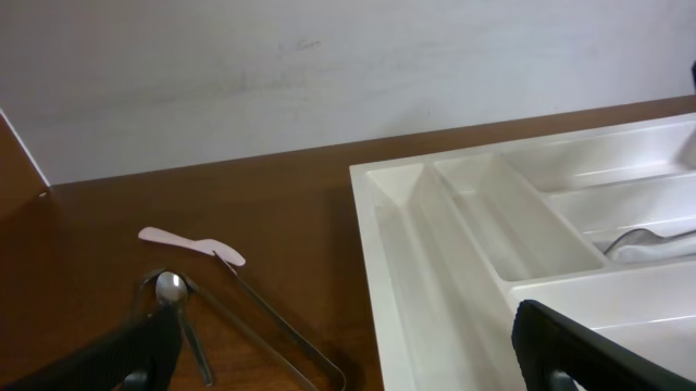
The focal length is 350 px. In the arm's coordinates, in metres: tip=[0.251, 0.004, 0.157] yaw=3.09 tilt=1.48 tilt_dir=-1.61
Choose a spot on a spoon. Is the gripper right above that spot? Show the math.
Spoon: pixel (170, 286)
Where the gripper would land: below the image
Gap right in the image: about -0.196 m
Gap up in the image: about 0.184 m
Image right, in the arm's axes = (cos(yaw), sin(yaw)) = (cos(3.09), sin(3.09)) = (-0.999, 0.052)
Image up, in the arm's axes = (-sin(yaw), cos(yaw)) = (-0.052, -0.999)
Move = gap right * image right + gap up * image up = -0.196 * (-0.999, 0.052) + 0.184 * (-0.052, -0.999) = (0.186, -0.194) m
Goal = tip + move = (0.251, 0.004) + (0.186, -0.194) = (0.437, -0.190) m
Distance to move = sqrt(0.186^2 + (-0.194)^2) = 0.269 m
Lined up (within 0.02 m)? 0.269 >= 0.02, so no
